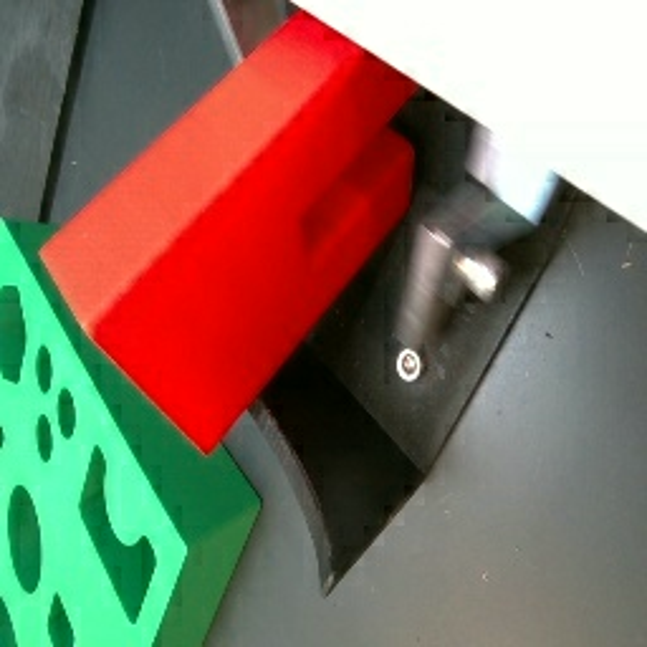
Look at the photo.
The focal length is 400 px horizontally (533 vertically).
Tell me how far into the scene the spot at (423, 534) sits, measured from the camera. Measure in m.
0.161 m

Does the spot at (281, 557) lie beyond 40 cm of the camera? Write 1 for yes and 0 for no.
0

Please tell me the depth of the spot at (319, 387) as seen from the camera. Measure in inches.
6.3 in

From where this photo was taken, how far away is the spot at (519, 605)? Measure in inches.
5.6 in

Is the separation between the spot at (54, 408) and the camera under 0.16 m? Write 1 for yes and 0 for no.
0

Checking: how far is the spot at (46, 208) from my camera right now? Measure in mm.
329 mm

